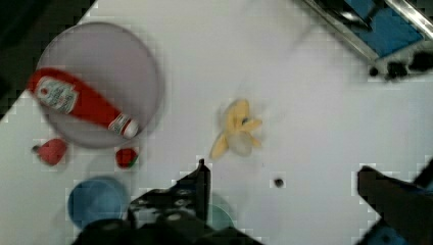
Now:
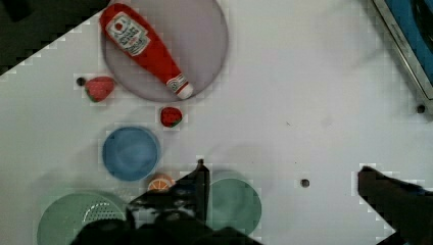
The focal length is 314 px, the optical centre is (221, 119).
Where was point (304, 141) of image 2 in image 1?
[362, 100]
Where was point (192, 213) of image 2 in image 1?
on the gripper
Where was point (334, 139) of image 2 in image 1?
[389, 89]
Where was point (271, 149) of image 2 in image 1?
[333, 118]
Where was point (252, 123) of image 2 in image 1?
[307, 98]
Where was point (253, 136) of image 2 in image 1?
[312, 110]
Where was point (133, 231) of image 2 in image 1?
on the gripper
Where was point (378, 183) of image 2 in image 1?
on the gripper
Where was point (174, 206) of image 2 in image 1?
on the gripper
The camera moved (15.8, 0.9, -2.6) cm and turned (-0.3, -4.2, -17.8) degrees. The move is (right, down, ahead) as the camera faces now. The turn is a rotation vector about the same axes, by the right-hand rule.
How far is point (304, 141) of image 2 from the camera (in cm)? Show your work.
In image 1: (362, 100)
Lens distortion: small
Corrected for the turn = (362, 100) rotated by (0.3, 4.2, 17.8) degrees = (390, 147)
Parallax in x = 390 - 304 = 86 px
Pixels from centre = 390 - 221 = 169 px
Depth = (focal length * move right - pixels from centre * move ahead) / parallax = (314 * 15.8 - 169 * (-2.6)) / 86 = (4961.2 - (-439.4)) / 86 = 5400.6 / 86 = 62.8 cm
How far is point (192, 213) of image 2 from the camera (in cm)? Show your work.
In image 1: it moves with the camera, so can't triangulate
Depth by eye ≈ 10.9 cm
